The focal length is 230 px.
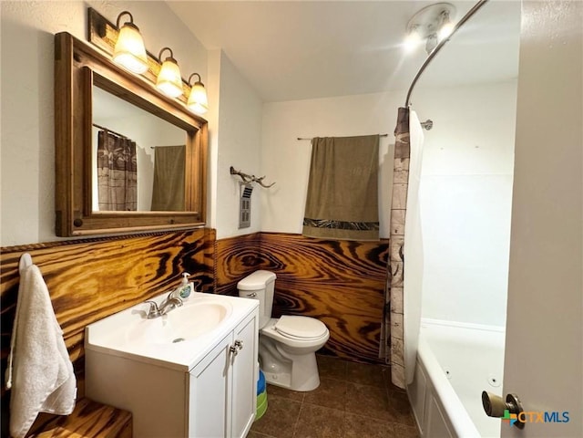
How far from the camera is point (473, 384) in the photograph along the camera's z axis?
1.61m

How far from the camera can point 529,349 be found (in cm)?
47

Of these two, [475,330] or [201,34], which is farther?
[475,330]

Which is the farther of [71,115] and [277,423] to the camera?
[277,423]

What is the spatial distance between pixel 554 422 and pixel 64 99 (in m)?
1.50

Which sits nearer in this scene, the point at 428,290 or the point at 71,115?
the point at 71,115

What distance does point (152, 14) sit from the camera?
45.8 inches

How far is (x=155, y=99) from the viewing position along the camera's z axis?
3.77 feet

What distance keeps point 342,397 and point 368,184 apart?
5.33 ft

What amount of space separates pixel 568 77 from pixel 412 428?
1.87m

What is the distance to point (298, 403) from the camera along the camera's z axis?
5.25ft

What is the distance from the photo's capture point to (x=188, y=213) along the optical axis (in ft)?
4.60

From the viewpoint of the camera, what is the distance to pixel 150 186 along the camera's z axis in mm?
1208

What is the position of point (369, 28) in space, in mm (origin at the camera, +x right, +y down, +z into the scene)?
(445, -1086, 1332)

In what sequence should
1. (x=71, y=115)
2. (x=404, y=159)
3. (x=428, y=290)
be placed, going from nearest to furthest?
(x=71, y=115) → (x=404, y=159) → (x=428, y=290)

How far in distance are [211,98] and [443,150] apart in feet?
5.99

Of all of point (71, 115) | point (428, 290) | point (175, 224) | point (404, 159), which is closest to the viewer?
point (71, 115)

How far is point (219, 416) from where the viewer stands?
1.00m

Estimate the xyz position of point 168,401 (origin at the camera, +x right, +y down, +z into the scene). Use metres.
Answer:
(-0.43, 0.64, 0.82)

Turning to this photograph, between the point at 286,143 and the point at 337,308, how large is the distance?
159cm

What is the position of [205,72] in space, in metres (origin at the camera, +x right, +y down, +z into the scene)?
(-0.57, -0.98, 1.55)

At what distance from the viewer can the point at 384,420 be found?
149 cm

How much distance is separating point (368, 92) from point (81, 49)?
6.27 feet
